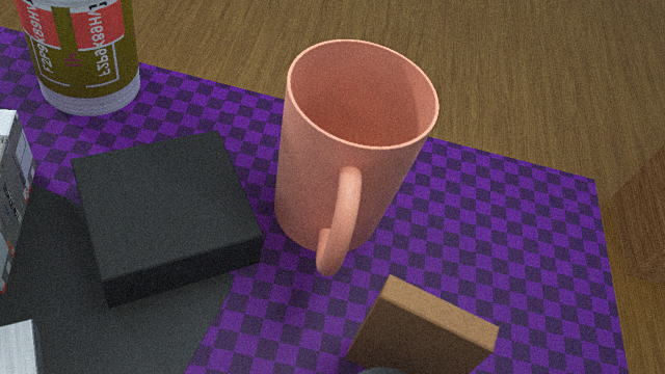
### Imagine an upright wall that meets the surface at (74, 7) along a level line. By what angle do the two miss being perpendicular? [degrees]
89

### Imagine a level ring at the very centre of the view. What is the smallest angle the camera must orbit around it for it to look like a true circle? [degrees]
39

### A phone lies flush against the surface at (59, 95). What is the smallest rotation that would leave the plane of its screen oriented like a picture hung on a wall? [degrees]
1

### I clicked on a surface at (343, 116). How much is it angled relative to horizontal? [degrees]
87

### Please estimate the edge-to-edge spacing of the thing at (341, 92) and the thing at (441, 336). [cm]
2

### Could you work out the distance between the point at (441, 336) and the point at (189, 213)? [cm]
13

